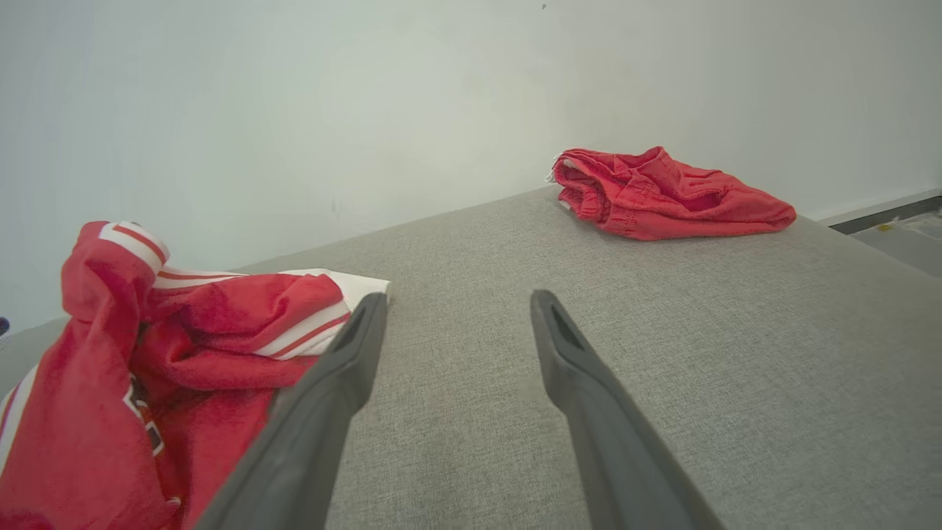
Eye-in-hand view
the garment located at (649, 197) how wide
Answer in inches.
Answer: 2.3 inches
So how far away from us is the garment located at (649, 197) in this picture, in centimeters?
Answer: 28.6 centimeters
